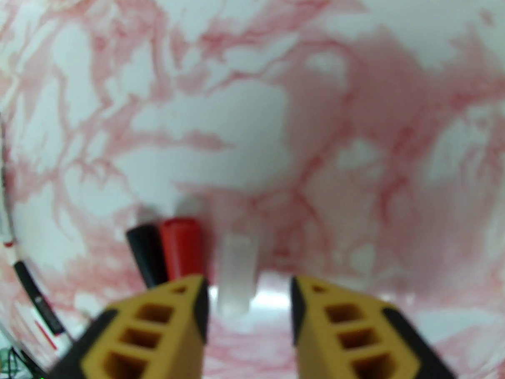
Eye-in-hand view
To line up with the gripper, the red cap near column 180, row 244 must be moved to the right in this image.
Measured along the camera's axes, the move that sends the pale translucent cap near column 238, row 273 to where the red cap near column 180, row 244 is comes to 0.9 inches left, 0.6 inches up and 0.3 inches back.
